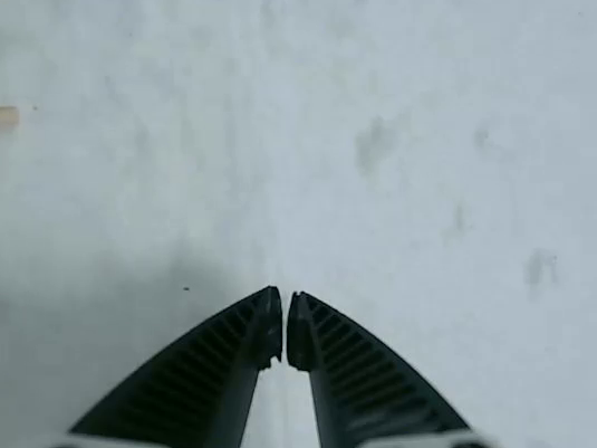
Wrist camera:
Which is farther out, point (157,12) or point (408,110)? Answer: Point (408,110)
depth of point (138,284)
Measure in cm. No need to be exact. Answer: 15 cm
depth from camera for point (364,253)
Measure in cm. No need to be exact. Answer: 18 cm
